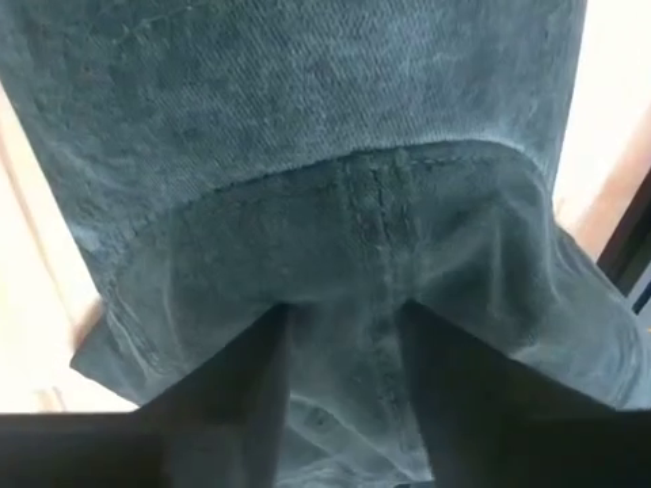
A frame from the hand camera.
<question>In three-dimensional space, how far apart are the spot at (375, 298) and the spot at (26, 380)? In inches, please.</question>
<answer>It's about 6.1 inches.</answer>
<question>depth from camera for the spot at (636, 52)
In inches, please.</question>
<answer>About 5.6 inches.</answer>
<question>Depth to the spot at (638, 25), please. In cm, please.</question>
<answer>It's about 13.6 centimeters away.</answer>
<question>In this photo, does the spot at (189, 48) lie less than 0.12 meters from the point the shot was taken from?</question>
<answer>Yes</answer>
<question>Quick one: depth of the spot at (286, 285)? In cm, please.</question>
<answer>Roughly 10.0 centimeters from the viewpoint.</answer>
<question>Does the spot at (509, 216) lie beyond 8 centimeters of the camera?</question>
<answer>Yes</answer>
